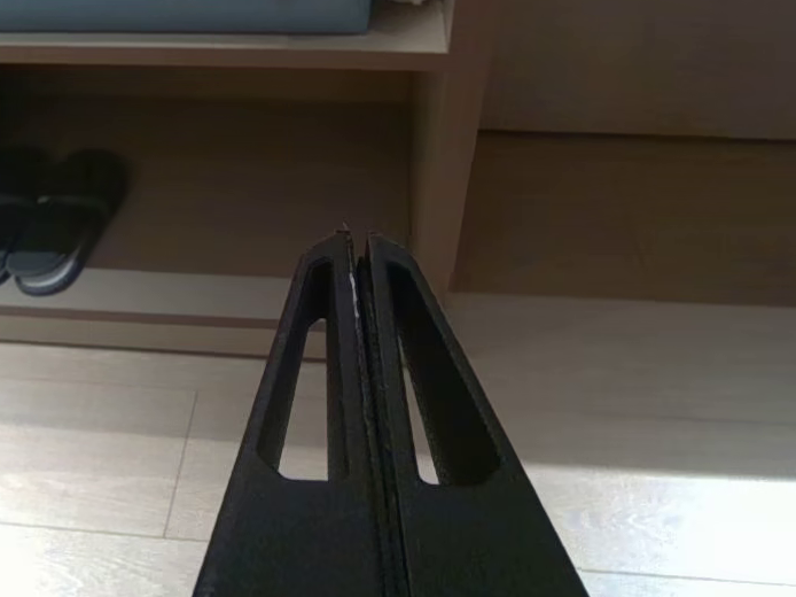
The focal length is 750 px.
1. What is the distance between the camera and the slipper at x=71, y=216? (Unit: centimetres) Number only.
101.3
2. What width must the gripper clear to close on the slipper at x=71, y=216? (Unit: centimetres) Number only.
9.9
